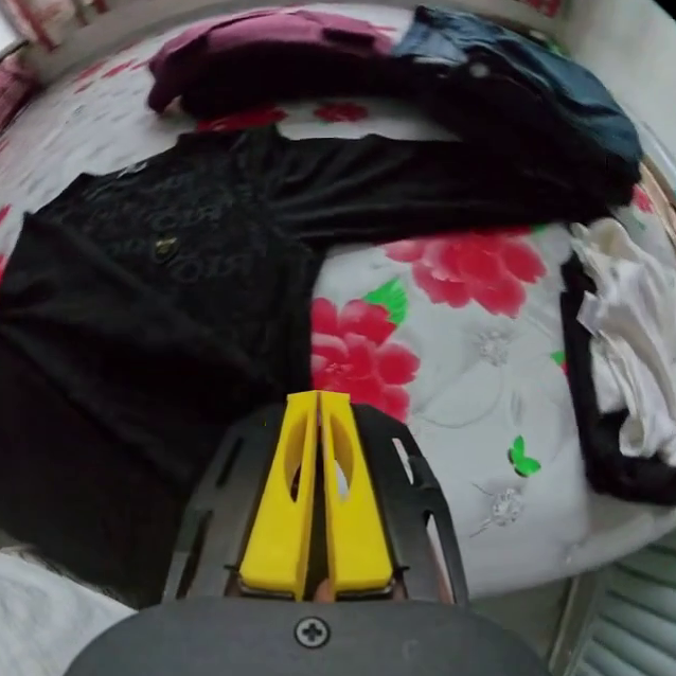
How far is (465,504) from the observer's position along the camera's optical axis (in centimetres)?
23.7

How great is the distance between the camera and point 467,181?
1.270 ft

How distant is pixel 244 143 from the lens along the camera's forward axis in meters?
0.386

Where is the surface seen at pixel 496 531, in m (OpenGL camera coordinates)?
(0.162, -0.176, -0.227)

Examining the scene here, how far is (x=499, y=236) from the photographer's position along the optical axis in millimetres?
357

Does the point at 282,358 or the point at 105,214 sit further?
the point at 105,214

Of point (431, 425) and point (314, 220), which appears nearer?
point (431, 425)

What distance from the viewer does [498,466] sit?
252mm

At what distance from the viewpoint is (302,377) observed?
0.277 meters

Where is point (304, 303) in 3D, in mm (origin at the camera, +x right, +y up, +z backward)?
(-33, 35, -303)

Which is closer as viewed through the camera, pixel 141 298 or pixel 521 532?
pixel 521 532

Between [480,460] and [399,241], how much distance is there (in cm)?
25.2

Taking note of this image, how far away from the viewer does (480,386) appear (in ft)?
0.931

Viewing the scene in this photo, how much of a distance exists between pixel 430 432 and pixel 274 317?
0.190m

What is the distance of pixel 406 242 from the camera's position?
0.345 meters

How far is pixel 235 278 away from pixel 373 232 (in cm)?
16.4

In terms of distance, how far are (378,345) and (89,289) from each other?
0.377m

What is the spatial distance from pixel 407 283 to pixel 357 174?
0.588ft

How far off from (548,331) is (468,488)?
0.208 m

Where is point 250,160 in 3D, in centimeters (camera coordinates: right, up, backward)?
(-11.3, 25.4, -37.6)

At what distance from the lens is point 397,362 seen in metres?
0.290
